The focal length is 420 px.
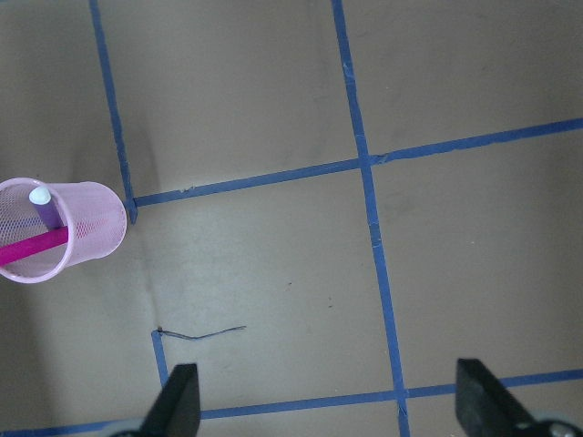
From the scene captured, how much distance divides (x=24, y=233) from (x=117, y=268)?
0.313ft

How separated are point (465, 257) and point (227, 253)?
23.8 centimetres

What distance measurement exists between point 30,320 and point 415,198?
43.8 centimetres

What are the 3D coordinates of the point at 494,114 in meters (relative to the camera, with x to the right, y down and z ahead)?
(0.190, -0.099, 0.402)

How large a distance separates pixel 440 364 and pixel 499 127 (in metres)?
0.24

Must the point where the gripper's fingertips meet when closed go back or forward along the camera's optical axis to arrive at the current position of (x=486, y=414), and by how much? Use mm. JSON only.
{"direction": "back", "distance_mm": 38}

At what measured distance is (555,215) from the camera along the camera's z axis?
15.87 inches

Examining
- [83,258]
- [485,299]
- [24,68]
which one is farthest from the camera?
[24,68]

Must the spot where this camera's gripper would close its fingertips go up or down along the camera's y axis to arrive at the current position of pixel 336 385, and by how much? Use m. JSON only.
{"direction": "down", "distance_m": 0.116}

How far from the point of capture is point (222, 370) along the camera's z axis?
0.45 meters

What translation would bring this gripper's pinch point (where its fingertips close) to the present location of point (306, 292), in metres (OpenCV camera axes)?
(0.002, 0.018, 0.274)

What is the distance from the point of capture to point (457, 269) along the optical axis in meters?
0.42

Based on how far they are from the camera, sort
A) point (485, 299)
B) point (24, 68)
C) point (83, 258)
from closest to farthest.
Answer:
point (83, 258) → point (485, 299) → point (24, 68)

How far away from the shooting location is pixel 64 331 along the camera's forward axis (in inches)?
18.40

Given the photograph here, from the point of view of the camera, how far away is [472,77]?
40.1 cm

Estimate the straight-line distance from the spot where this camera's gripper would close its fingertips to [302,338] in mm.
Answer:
287

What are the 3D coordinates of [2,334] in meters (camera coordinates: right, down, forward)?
(-0.329, 0.131, 0.476)

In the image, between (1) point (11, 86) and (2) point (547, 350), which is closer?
(2) point (547, 350)

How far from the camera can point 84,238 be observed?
0.37 meters

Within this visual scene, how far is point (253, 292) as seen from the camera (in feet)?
1.45

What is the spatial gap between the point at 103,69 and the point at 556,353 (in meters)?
0.54

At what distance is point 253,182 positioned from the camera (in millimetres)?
431

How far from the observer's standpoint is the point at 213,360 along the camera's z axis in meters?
0.45

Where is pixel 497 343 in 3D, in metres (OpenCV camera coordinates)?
(0.202, 0.124, 0.419)

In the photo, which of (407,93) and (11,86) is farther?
(11,86)

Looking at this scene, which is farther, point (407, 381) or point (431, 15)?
point (407, 381)

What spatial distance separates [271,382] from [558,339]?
0.29 m
